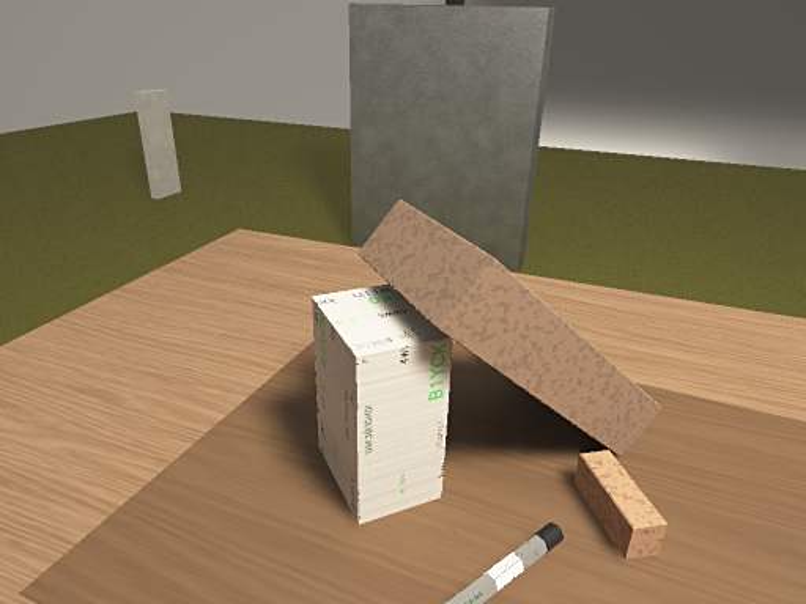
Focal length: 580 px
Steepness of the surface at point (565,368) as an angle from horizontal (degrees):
90
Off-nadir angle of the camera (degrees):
64
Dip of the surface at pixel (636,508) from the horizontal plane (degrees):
0
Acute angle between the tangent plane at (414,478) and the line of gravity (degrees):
0
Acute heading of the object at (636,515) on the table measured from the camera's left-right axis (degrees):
78
